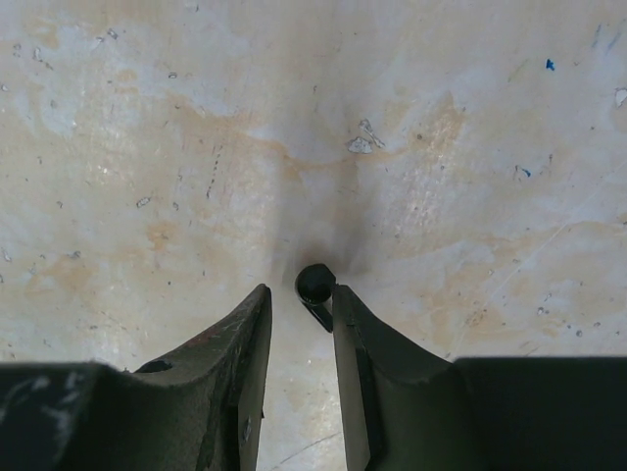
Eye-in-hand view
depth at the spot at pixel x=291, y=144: 13.6 centimetres
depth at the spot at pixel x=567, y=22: 11.4 centimetres
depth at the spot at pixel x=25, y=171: 14.7 centimetres
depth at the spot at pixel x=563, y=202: 13.7 centimetres
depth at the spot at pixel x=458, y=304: 15.8 centimetres
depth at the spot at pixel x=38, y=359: 18.9 centimetres
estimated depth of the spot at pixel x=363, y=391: 7.2 centimetres
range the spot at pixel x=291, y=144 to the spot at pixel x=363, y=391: 9.1 centimetres
